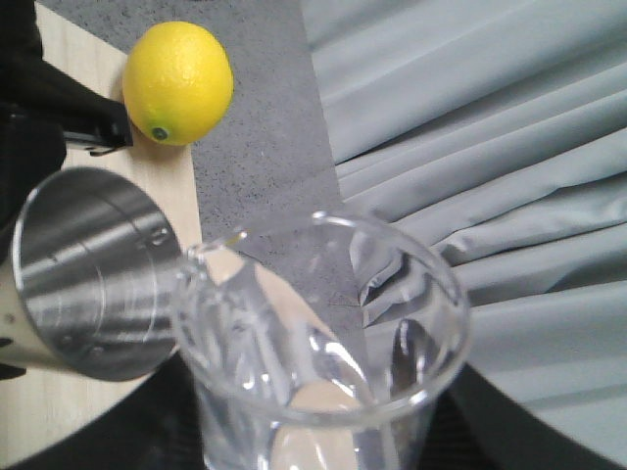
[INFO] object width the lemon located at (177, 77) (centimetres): 7.2
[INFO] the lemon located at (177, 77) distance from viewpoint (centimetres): 26.9
